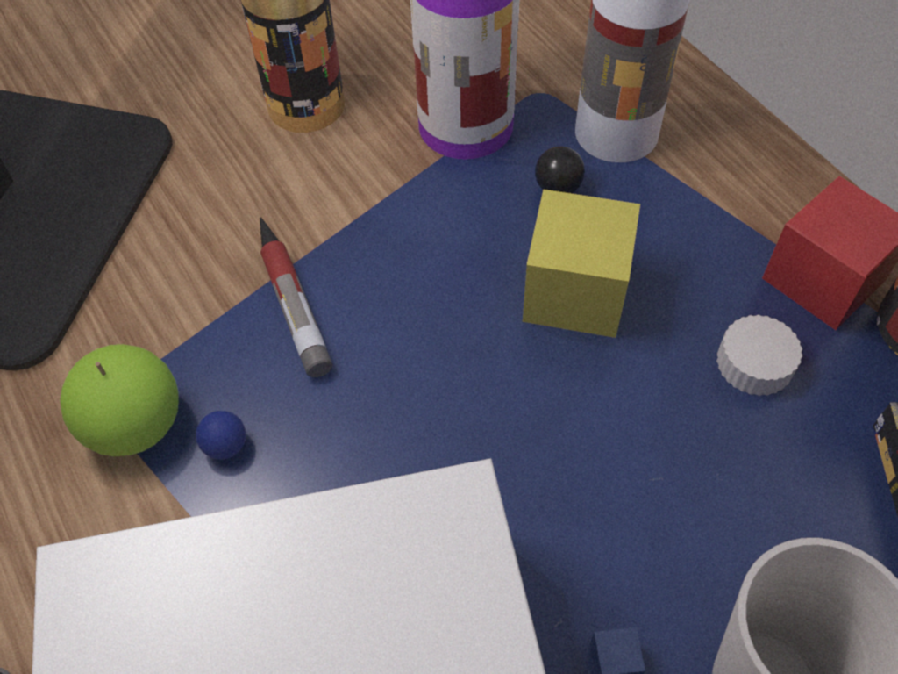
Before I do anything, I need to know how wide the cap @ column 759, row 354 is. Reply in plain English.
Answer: Close to 45mm.
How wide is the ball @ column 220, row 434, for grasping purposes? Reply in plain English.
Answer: Roughly 27mm.
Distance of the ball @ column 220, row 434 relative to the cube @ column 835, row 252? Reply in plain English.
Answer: roughly 368mm
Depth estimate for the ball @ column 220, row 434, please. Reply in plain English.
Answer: Close to 528mm.
